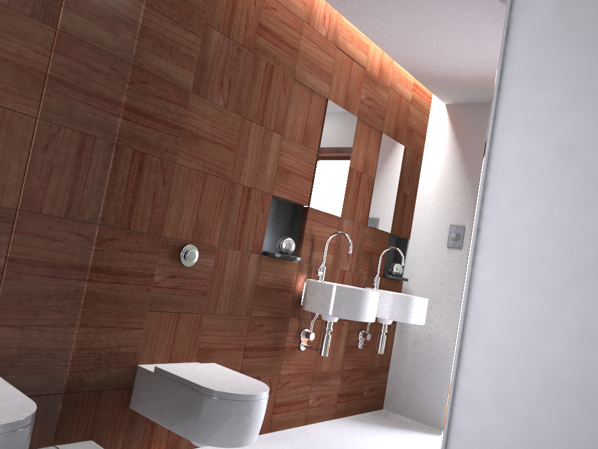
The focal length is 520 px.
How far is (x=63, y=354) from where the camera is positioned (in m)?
1.90

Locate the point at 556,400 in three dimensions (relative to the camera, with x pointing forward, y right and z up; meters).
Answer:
(0.93, 0.46, -0.32)

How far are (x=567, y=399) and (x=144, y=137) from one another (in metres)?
1.54

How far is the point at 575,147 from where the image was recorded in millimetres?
987

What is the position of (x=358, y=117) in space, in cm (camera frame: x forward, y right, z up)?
(129, 15, 27)

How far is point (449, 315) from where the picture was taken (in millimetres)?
1060

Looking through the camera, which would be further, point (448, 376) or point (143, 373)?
point (143, 373)

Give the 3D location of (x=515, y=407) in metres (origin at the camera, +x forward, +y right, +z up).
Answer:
(0.97, 0.41, -0.34)

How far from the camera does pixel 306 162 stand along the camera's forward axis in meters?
1.37

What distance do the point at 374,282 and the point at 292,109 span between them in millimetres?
551

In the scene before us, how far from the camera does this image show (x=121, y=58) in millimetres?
1980

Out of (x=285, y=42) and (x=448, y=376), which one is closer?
(x=448, y=376)

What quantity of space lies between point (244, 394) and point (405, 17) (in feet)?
3.40

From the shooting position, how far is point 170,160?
5.74ft

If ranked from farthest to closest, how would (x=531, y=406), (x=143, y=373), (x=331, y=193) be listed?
1. (x=143, y=373)
2. (x=331, y=193)
3. (x=531, y=406)

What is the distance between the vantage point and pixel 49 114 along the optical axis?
179 centimetres

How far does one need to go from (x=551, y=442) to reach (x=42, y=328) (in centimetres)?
163

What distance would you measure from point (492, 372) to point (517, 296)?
0.16 m

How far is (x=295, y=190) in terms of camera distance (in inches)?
54.3

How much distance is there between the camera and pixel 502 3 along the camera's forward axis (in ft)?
3.62

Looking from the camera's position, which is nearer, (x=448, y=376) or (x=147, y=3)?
(x=448, y=376)

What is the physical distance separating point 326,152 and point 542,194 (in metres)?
0.53

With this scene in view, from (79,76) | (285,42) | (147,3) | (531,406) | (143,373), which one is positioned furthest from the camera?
(147,3)
